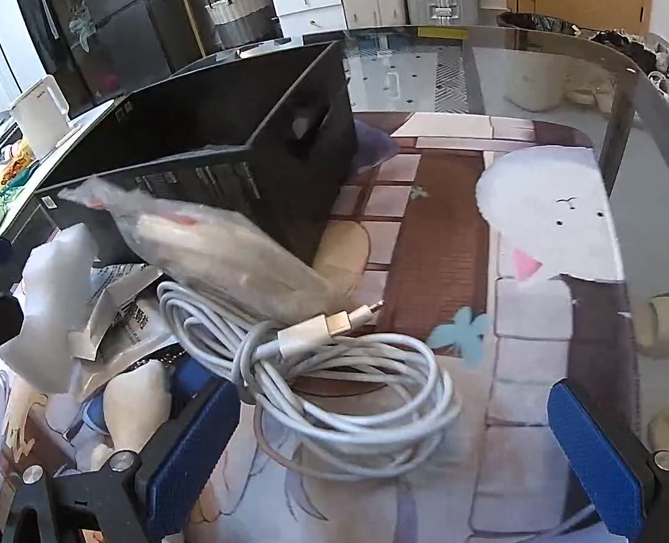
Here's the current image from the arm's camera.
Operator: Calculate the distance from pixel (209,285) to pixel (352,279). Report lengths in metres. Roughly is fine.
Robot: The 3D distance between pixel (209,285) and pixel (352,279) comes to 0.07 metres.
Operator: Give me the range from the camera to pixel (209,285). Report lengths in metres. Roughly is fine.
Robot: Pixel (209,285) sits 0.12 metres from the camera.
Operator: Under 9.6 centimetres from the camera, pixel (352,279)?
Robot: nope
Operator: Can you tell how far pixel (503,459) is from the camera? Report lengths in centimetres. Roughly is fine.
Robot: The distance from the camera to pixel (503,459) is 11 centimetres.
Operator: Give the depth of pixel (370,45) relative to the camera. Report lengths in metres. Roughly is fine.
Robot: The z-distance from the camera to pixel (370,45) is 0.43 metres.
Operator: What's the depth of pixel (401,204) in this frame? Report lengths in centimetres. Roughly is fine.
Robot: The camera is separated from pixel (401,204) by 20 centimetres.
